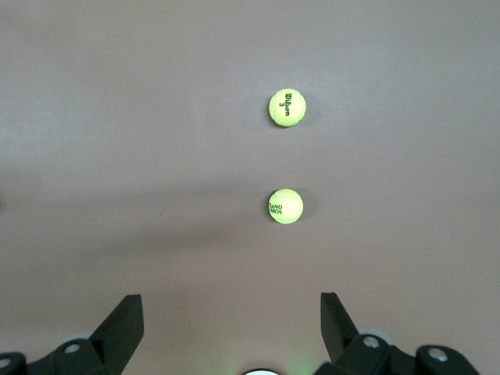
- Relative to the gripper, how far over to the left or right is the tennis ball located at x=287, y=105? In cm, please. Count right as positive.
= +7.7
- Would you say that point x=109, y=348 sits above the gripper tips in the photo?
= no
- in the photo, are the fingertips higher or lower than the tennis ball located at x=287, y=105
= lower
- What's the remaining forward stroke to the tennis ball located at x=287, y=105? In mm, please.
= 394
